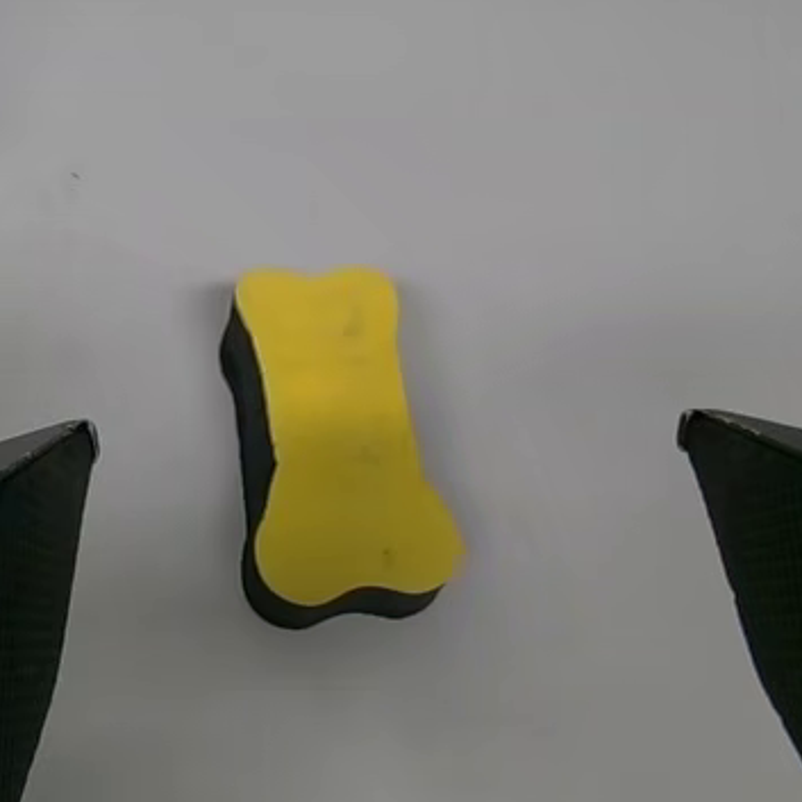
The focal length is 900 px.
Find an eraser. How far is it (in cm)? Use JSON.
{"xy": [335, 444], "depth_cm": 17.6}
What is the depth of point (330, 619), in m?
0.174
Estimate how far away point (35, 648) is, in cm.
8.3
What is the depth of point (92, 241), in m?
0.215
